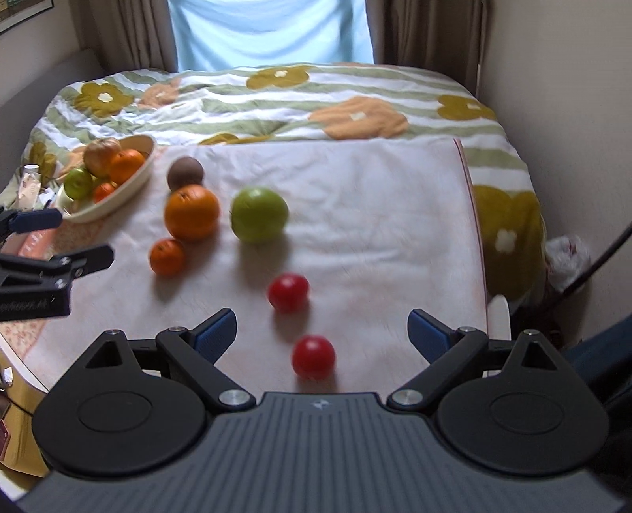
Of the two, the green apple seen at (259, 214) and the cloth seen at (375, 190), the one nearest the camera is the green apple.
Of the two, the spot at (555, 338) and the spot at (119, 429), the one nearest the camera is the spot at (119, 429).
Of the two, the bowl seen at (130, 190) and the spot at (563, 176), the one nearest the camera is the bowl seen at (130, 190).
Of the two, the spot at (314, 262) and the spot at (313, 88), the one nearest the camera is the spot at (314, 262).
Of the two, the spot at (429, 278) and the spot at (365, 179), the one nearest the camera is the spot at (429, 278).
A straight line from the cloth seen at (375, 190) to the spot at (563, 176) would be 70.8 centimeters long.
